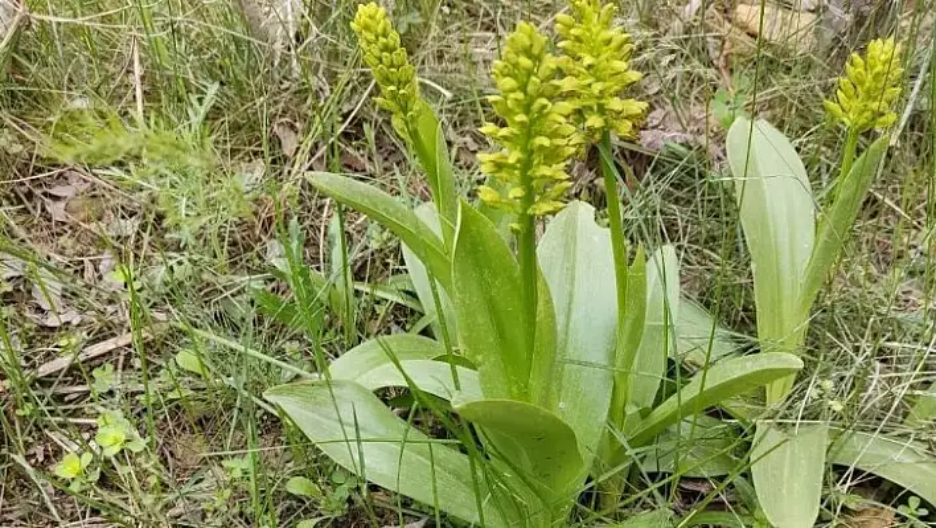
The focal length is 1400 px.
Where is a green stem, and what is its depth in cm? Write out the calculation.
Position in the image: (615, 226)
Endpoints: (604, 131), (623, 327)
Size in pixels = √((623 - 604)² + (327 - 131)²) = 197 px
Actual size ≈ 9.2 cm
Depth = focal length × actual size / size in pixels = 1400 × 9.2 / 197 = 65.4 cm
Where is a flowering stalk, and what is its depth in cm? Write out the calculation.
Position in the image: (529, 147)
Endpoints: (526, 23), (532, 343)
Size in pixels = √((532 - 526)² + (343 - 23)²) = 320 px
Actual size ≈ 13.2 cm
Depth = focal length × actual size / size in pixels = 1400 × 13.2 / 320 = 57.8 cm
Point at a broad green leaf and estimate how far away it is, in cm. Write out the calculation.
Position in the image: (775, 232)
Endpoints: (762, 121), (788, 391)
Size in pixels = √((788 - 762)² + (391 - 121)²) = 271 px
Actual size ≈ 15.2 cm
Depth = focal length × actual size / size in pixels = 1400 × 15.2 / 271 = 78.5 cm
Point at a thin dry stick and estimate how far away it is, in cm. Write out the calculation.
Position in the image: (89, 353)
Endpoints: (36, 373), (152, 330)
Size in pixels = √((152 - 36)² + (373 - 330)²) = 124 px
Actual size ≈ 7.4 cm
Depth = focal length × actual size / size in pixels = 1400 × 7.4 / 124 = 83.5 cm
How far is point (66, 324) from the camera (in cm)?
85.8
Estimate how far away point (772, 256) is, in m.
0.776
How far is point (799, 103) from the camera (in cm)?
95.2
